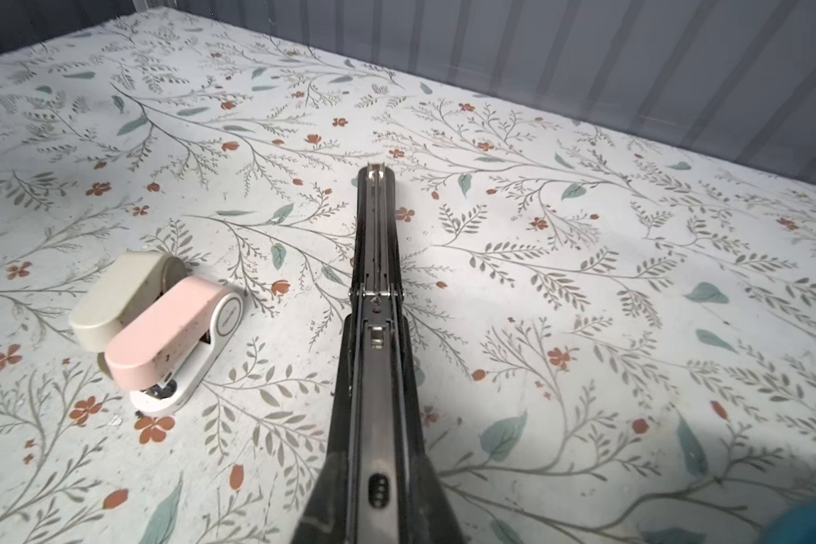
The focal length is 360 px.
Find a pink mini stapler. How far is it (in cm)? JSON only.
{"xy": [161, 355], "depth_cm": 15.8}
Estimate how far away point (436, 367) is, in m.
0.202
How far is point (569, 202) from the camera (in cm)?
30.7
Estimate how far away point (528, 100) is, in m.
0.455
